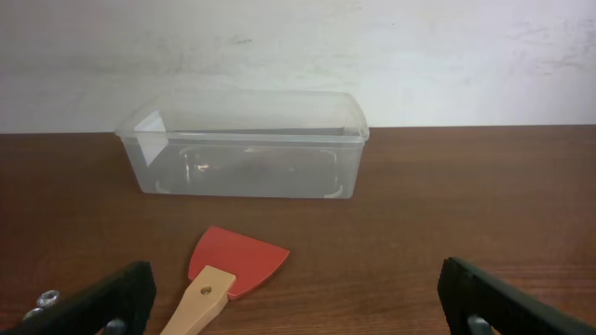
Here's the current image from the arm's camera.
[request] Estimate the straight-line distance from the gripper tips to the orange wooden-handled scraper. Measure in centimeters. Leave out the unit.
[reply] 22.2
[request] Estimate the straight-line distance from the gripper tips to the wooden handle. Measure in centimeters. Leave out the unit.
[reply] 19.9
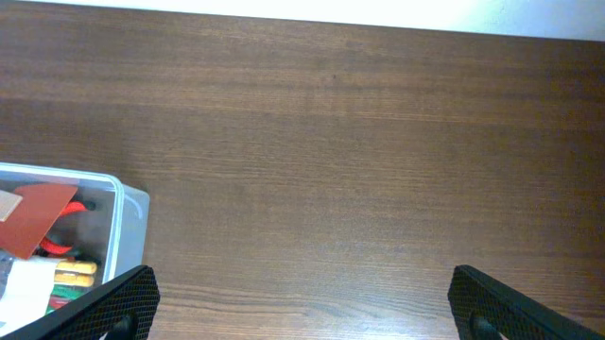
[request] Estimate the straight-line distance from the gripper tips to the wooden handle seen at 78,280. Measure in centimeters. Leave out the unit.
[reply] 38.8
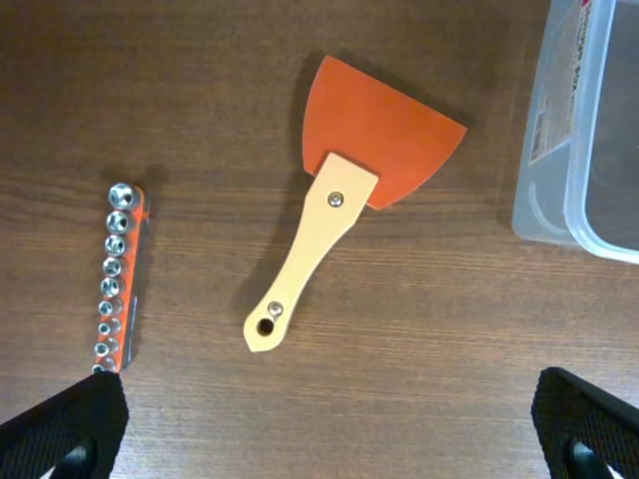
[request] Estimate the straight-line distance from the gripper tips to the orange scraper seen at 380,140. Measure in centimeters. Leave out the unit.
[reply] 19.6
